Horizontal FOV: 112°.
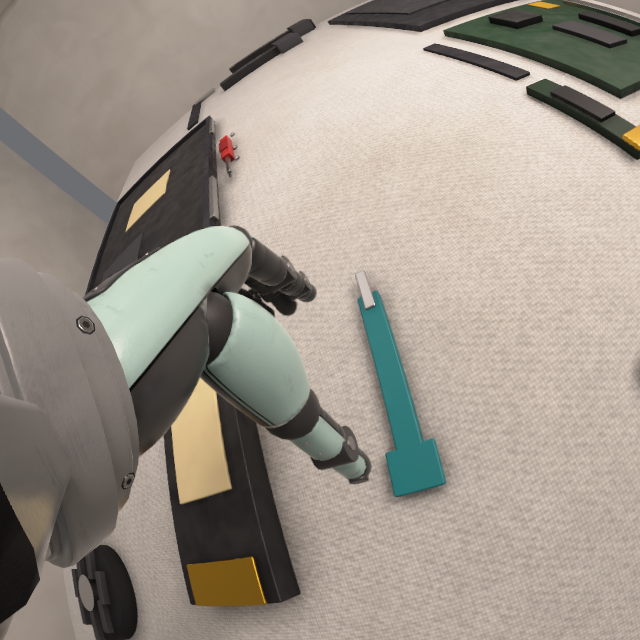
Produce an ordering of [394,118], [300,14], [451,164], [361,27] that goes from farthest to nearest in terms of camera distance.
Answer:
[300,14] → [361,27] → [394,118] → [451,164]

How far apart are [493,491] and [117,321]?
268 millimetres

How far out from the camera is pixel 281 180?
55.4cm

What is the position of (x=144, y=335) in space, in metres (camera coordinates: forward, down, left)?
(0.061, 0.003, 0.037)

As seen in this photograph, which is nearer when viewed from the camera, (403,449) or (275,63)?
(403,449)

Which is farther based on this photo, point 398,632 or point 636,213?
point 636,213

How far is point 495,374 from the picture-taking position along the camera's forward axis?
0.813ft

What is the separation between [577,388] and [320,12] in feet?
10.04

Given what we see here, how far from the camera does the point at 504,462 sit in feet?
0.70

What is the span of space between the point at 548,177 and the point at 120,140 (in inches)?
123.26

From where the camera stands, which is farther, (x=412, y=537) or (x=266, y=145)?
(x=266, y=145)

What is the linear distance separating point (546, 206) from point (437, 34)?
72.1cm

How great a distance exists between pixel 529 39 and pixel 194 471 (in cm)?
94.2

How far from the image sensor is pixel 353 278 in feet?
1.21

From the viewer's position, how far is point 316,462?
13.1cm

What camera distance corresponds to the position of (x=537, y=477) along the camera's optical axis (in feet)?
0.63

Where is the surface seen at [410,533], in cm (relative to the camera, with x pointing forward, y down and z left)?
(22.2, 17.6, -7.5)

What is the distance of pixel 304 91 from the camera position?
74.7 cm

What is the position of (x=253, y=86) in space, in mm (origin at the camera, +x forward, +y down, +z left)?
(1063, -941, 268)

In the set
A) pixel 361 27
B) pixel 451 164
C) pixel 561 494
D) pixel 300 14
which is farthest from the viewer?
pixel 300 14

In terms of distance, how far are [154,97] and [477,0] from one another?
2.52 metres

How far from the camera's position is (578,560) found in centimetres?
14.2

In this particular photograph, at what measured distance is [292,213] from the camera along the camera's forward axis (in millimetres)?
487
